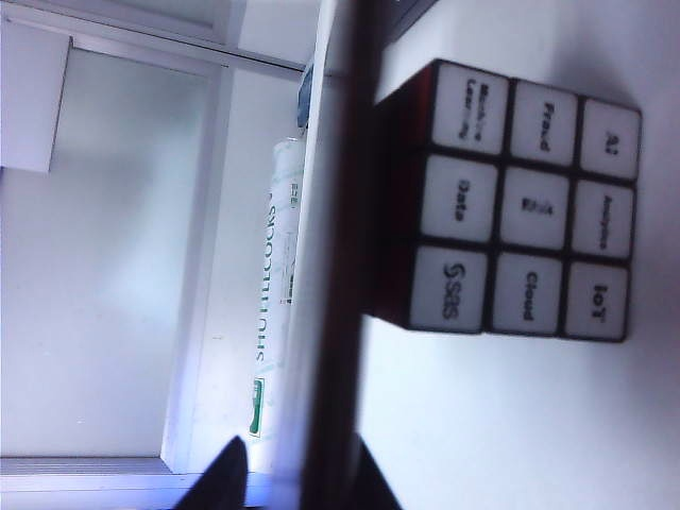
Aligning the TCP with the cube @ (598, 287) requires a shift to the right.
